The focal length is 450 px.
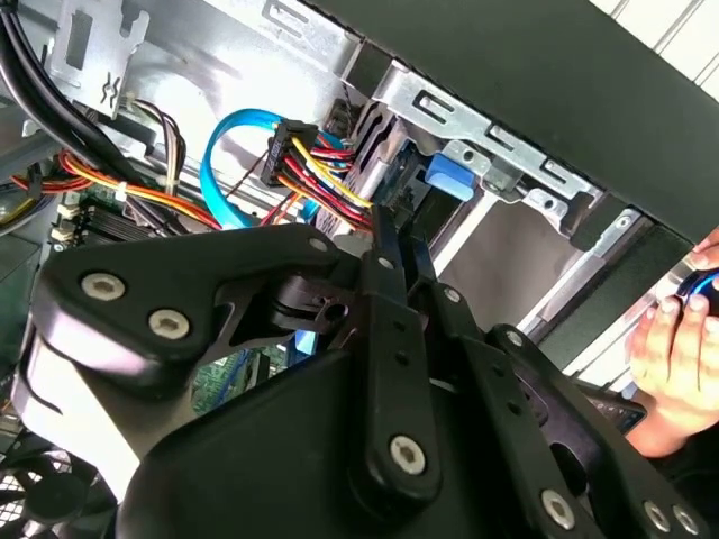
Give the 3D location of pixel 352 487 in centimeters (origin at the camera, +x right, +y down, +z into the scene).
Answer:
(-0.1, 3.2, 6.4)

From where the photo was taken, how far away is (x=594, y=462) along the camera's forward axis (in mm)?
91

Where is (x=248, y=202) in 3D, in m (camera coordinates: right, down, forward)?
(-0.080, -0.047, 0.325)

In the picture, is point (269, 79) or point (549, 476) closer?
point (549, 476)

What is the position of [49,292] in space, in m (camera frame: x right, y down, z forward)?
(-0.047, 0.004, 0.066)

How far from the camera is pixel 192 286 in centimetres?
7.9

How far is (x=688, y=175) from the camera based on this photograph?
0.449 feet

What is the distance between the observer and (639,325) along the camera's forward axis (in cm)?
38.7

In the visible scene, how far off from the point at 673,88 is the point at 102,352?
0.153 meters

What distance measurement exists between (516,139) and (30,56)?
0.168 metres

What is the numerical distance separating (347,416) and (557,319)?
0.122 metres

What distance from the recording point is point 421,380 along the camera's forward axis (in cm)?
8.1

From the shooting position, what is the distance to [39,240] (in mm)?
328

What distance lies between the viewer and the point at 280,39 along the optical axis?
118mm

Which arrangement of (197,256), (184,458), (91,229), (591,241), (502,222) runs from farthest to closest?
(91,229) → (502,222) → (591,241) → (197,256) → (184,458)

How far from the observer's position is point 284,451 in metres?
0.065

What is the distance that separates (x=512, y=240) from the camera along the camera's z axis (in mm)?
241

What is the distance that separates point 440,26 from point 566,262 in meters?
0.101

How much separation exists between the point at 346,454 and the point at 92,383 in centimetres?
4.0

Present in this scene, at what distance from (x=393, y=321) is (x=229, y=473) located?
46 mm

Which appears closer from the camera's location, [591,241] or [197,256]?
[197,256]

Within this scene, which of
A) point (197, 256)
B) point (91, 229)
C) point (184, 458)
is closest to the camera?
point (184, 458)

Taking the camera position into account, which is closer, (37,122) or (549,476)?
(549,476)
